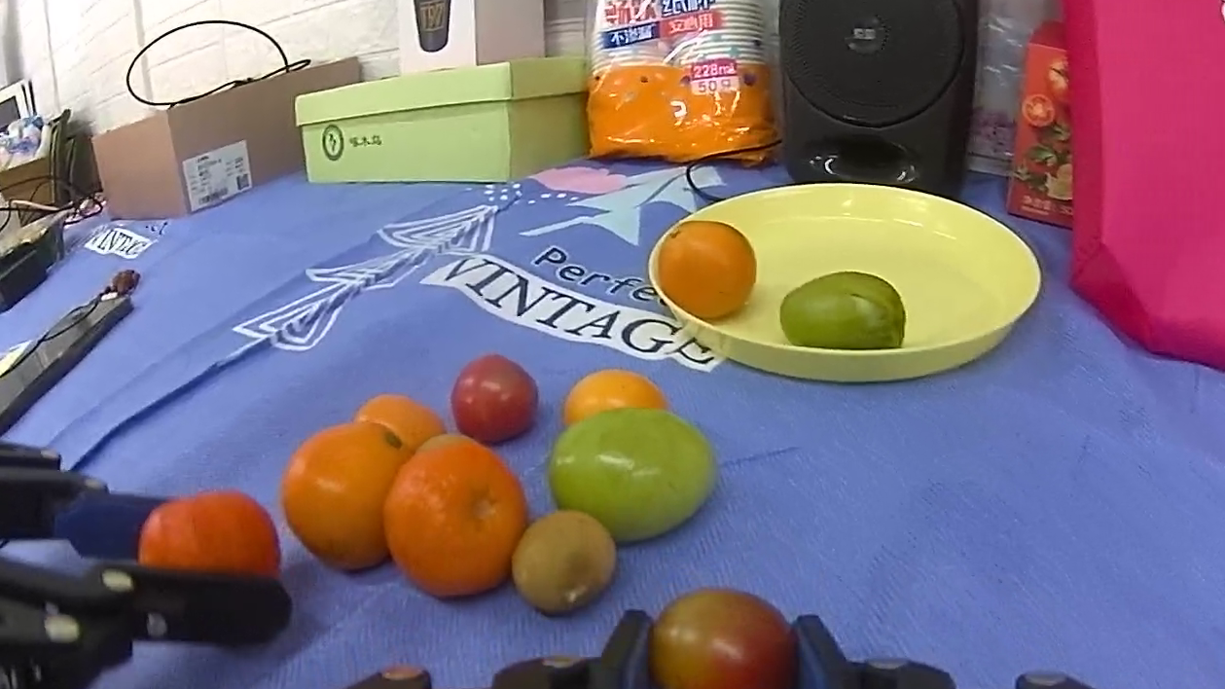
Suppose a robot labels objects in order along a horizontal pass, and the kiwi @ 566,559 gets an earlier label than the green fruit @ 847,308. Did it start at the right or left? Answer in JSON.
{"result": "left"}
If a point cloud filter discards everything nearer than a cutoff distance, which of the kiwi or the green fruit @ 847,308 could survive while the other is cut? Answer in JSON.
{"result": "the green fruit"}
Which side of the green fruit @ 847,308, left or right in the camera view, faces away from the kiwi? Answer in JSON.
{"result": "right"}
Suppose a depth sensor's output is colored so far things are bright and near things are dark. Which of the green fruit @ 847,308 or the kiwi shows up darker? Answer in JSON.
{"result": "the kiwi"}
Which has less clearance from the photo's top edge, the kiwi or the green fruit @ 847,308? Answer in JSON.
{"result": "the green fruit"}
